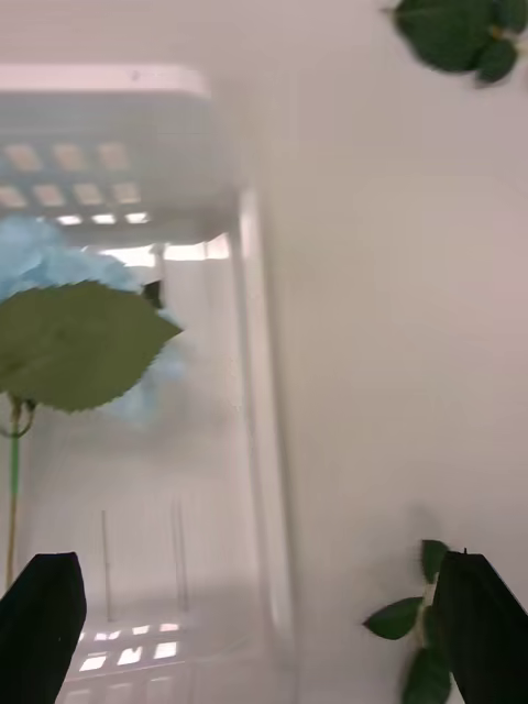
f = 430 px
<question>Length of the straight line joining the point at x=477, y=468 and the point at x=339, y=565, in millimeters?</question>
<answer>133 millimeters</answer>
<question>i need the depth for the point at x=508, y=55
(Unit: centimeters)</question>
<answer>36.0 centimeters</answer>
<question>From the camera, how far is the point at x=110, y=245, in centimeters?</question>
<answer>31.1 centimeters</answer>
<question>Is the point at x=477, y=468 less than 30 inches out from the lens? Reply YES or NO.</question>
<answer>YES</answer>
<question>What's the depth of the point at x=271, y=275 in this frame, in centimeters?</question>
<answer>33.3 centimeters</answer>
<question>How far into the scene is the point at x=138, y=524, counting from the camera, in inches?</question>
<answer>11.7 inches</answer>
